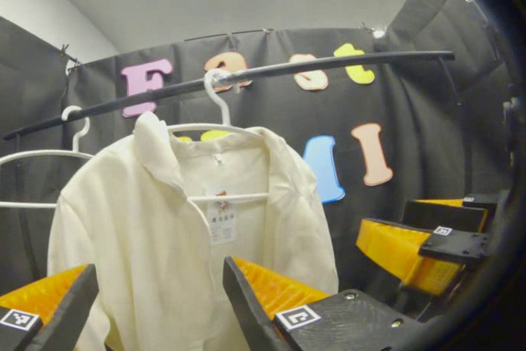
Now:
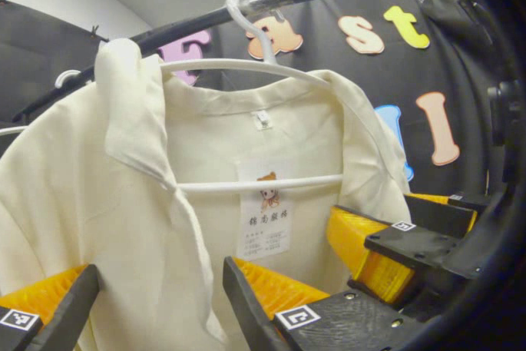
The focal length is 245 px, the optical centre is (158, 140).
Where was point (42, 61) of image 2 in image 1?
[16, 76]
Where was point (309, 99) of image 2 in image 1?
[248, 145]
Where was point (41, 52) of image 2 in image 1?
[16, 67]
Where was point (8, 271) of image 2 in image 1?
[77, 253]
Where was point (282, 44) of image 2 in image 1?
hidden
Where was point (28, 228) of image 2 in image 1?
[92, 224]
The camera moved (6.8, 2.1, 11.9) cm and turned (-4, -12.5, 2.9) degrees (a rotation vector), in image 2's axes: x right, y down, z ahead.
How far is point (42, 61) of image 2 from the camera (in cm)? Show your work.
Same point in image 1: (16, 76)
Lens distortion: too large to triangulate
Estimated depth ≈ 105.4 cm
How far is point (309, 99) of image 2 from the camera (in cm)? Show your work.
Same point in image 1: (248, 145)
Lens distortion: too large to triangulate
Estimated depth ≈ 20.1 cm
